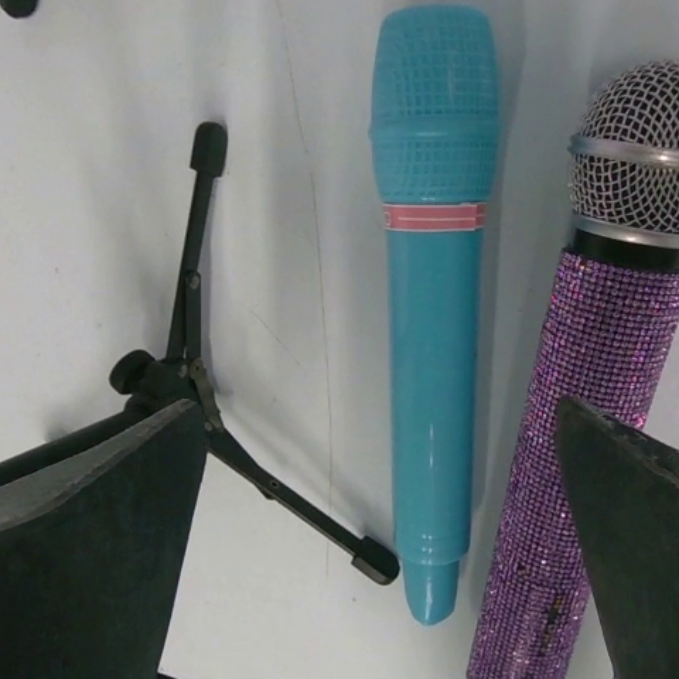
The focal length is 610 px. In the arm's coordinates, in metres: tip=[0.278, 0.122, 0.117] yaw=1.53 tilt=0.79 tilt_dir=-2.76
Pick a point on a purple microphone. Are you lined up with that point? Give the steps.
Purple microphone: at (661, 137)
Spot straight below the gripper: (463, 352)
Gap right in the picture ~ 0.060 m
Gap up in the picture ~ 0.070 m
Picture right, in the arm's axes = (cos(yaw), sin(yaw)) = (cos(1.53), sin(1.53)) = (0.041, 0.999)
Picture up, in the arm's axes = (-sin(yaw), cos(yaw)) = (-0.999, 0.041)
Move = gap right * picture right + gap up * picture up = 0.060 * (0.041, 0.999) + 0.070 * (-0.999, 0.041) = (-0.067, 0.063) m
New position = tip + move = (0.278, 0.122) + (-0.067, 0.063) = (0.211, 0.185) m
Length of the move = sqrt((-0.067)**2 + 0.063**2) = 0.092 m
Lined up (within 0.02 m)? 0.092 >= 0.02, so no
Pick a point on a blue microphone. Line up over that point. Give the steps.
Blue microphone: at (436, 126)
Spot straight below the gripper: (463, 352)
Gap right in the picture ~ -0.006 m
Gap up in the picture ~ 0.077 m
Picture right, in the arm's axes = (cos(yaw), sin(yaw)) = (cos(1.53), sin(1.53)) = (0.041, 0.999)
Picture up, in the arm's axes = (-sin(yaw), cos(yaw)) = (-0.999, 0.041)
Move = gap right * picture right + gap up * picture up = -0.006 * (0.041, 0.999) + 0.077 * (-0.999, 0.041) = (-0.077, -0.003) m
New position = tip + move = (0.278, 0.122) + (-0.077, -0.003) = (0.201, 0.119) m
Length of the move = sqrt((-0.077)**2 + (-0.003)**2) = 0.077 m
Lined up already (within 0.02 m)? 0.077 >= 0.02, so no
